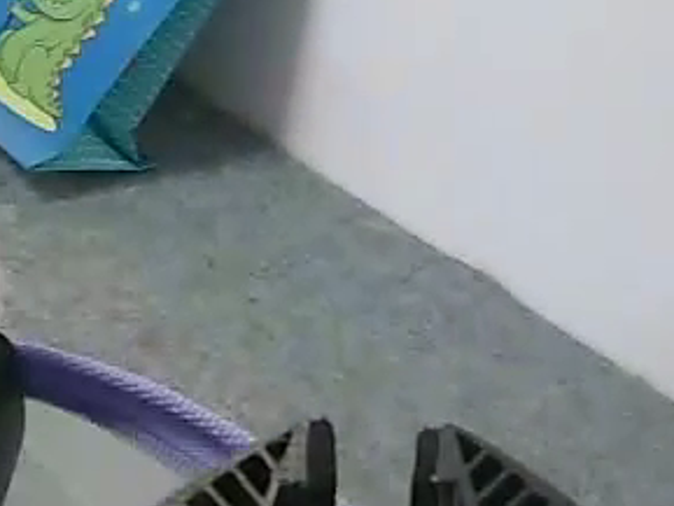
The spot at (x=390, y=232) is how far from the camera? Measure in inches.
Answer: I'd estimate 23.0 inches.
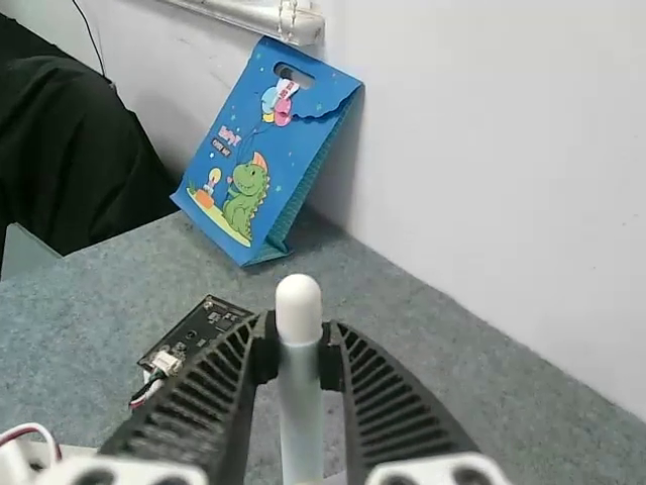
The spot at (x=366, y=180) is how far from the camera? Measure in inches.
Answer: I'd estimate 23.8 inches.
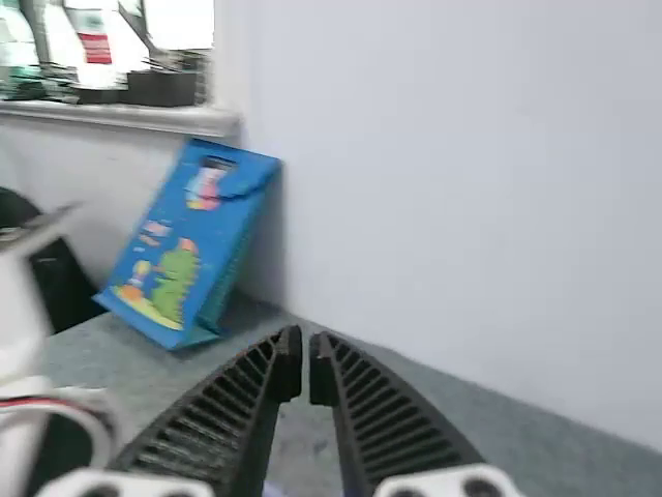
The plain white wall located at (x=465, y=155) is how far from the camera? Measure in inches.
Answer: I'd estimate 18.0 inches.
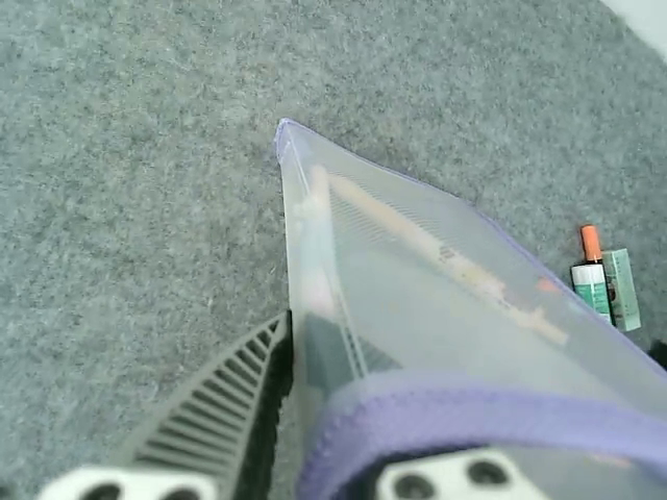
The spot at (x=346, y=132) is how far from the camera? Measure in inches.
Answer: I'd estimate 11.6 inches.
